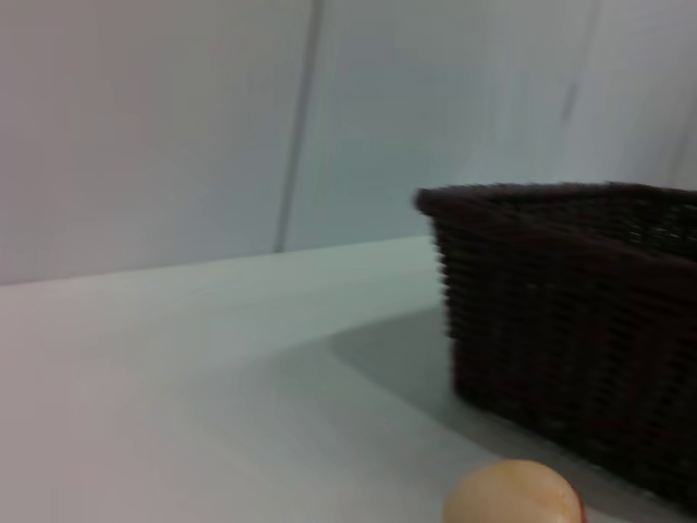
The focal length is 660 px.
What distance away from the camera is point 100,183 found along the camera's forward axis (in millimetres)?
440

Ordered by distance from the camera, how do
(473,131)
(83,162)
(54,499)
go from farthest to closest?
(473,131) → (83,162) → (54,499)

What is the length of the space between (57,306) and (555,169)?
0.631 metres

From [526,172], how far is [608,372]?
51.4cm

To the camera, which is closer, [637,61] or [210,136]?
[210,136]

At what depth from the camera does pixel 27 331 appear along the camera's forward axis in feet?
1.244

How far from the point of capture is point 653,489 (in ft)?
1.069

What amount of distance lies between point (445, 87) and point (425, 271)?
6.97 inches

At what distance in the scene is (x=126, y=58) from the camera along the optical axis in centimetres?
41.8

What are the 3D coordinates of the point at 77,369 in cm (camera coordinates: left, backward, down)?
(13.8, -35.1, 5.5)

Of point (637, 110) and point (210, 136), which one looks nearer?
point (210, 136)

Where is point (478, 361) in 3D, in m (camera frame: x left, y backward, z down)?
(-0.077, -0.371, 0.054)

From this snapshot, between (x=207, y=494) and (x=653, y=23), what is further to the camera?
(x=653, y=23)

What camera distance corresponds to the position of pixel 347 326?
466mm

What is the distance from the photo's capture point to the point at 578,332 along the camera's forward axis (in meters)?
0.318

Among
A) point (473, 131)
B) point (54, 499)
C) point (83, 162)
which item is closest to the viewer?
point (54, 499)

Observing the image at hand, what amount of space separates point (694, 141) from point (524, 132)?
1.702 feet

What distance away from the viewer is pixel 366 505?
29.0cm

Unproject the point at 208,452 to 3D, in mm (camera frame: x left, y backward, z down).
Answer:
(60, -304, 86)

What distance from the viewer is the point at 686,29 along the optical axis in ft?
3.014

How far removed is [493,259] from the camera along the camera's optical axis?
0.335m

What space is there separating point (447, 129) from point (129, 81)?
0.337m

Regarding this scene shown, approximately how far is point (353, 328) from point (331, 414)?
0.381 feet
